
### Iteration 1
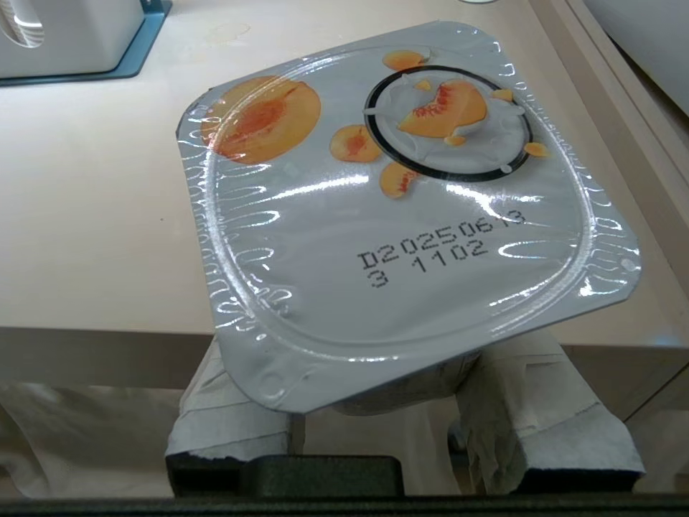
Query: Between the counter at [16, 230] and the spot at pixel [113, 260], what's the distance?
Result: 8.7 cm

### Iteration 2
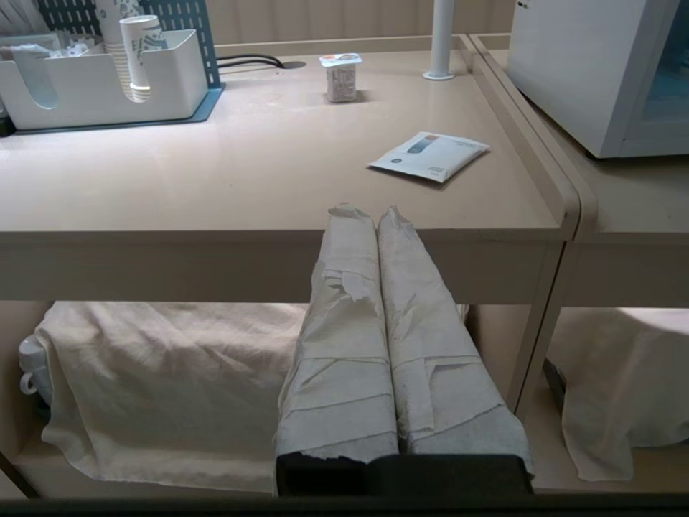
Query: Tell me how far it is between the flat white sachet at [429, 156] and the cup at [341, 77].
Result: 25.2 cm
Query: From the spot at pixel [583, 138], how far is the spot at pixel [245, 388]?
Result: 60.1 cm
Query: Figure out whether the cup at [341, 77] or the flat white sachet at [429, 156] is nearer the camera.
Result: the flat white sachet
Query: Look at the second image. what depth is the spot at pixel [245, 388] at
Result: 75.8 cm
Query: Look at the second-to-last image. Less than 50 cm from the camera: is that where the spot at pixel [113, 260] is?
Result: yes

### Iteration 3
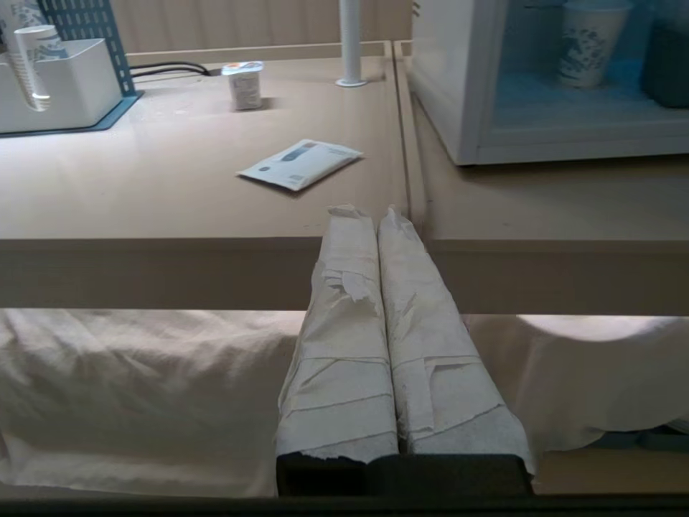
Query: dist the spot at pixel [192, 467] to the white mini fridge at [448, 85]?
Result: 70.3 cm
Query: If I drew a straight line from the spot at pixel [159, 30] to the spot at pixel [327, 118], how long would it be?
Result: 55.5 cm
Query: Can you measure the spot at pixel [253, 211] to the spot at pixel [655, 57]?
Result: 47.4 cm

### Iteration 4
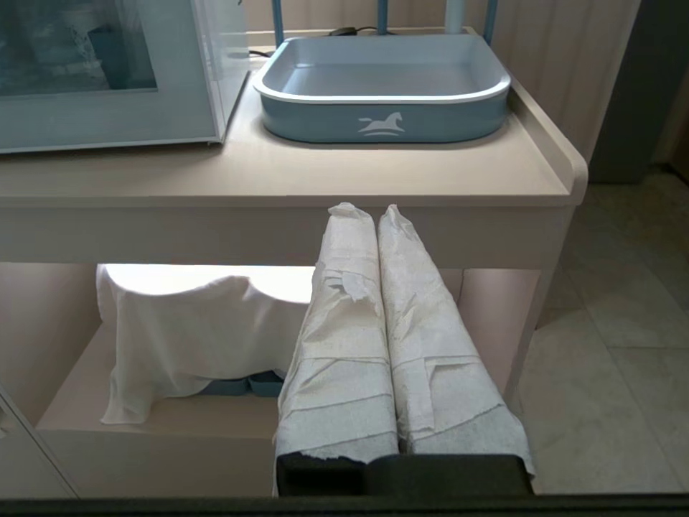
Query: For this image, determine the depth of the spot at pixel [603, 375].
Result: 143.0 cm
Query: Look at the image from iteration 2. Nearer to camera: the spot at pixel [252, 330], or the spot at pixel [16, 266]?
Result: the spot at pixel [16, 266]
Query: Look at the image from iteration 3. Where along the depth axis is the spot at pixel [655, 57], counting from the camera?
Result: 51.9 cm
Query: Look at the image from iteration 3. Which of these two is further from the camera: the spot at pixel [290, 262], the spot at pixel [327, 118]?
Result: the spot at pixel [327, 118]
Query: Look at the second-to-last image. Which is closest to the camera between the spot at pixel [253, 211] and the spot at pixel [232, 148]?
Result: the spot at pixel [253, 211]
